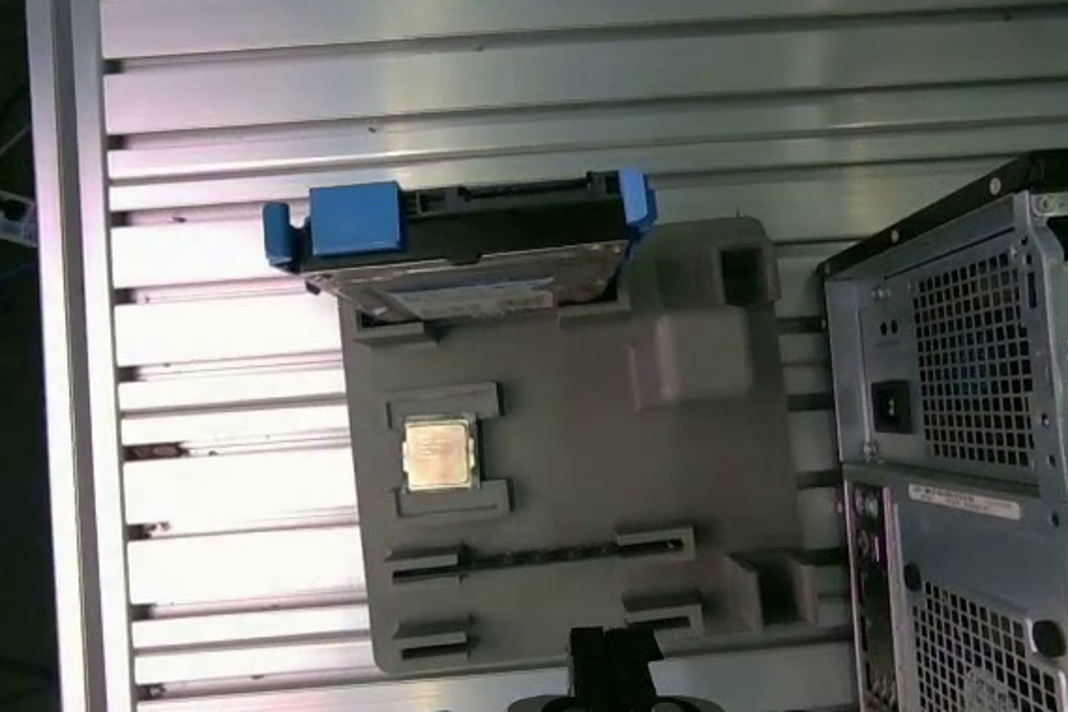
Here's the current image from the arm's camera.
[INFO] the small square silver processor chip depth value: 14 inches
